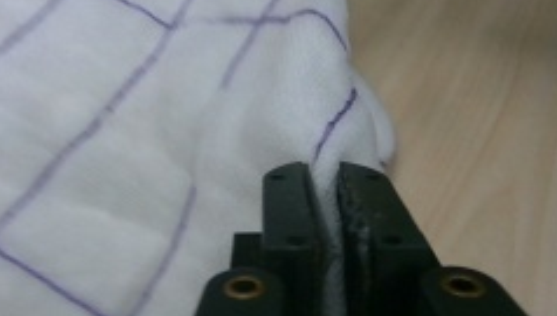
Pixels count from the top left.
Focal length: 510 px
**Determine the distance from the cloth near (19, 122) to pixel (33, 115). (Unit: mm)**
5 mm.

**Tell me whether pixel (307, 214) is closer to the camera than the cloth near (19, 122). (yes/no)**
Yes.

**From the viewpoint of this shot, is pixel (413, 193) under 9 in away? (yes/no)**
Yes.

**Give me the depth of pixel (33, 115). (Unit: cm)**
15.6 cm.

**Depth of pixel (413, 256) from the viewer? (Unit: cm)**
7.4 cm.

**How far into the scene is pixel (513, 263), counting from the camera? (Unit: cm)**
14.1 cm.

